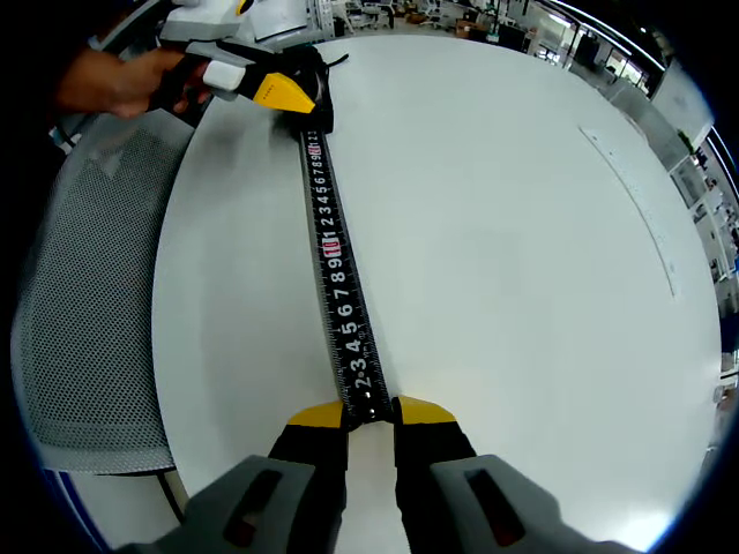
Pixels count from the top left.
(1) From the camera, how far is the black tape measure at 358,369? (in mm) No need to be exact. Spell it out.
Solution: one hundred seventeen millimetres
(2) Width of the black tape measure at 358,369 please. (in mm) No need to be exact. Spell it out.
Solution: twenty-four millimetres
